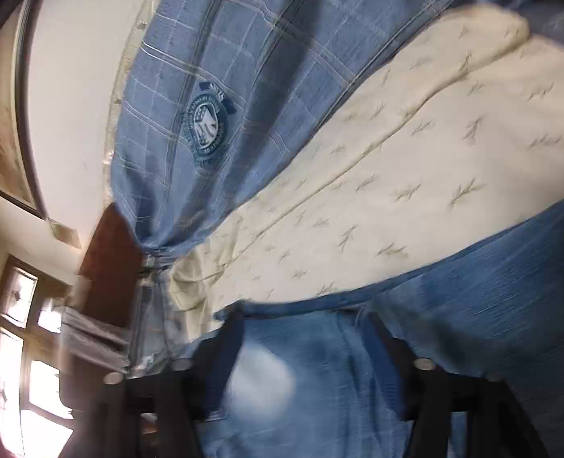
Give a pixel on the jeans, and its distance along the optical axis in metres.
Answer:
[499, 307], 0.080 metres

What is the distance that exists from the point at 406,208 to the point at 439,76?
12.7 cm

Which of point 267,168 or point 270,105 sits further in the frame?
point 267,168

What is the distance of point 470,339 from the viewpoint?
3.51 inches

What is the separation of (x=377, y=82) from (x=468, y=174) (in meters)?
0.177

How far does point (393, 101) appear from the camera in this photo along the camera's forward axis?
0.206 m

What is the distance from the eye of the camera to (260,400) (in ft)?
0.748

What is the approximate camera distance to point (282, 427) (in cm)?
17.9

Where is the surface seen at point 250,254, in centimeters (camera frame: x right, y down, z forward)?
(-5.3, 4.3, 41.6)

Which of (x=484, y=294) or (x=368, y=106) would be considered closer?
(x=484, y=294)

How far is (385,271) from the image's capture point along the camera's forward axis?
0.164 meters

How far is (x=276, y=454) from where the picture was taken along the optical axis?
0.547 feet

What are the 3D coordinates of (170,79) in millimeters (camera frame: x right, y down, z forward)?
(-219, -290, 383)

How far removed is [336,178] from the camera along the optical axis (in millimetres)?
268

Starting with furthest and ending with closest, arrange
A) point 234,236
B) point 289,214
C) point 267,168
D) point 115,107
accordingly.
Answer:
point 115,107 > point 234,236 > point 267,168 > point 289,214

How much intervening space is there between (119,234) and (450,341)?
4.020 ft

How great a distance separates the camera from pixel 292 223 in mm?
322

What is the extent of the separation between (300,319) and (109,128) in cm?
98.1

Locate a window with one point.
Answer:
(25, 368)
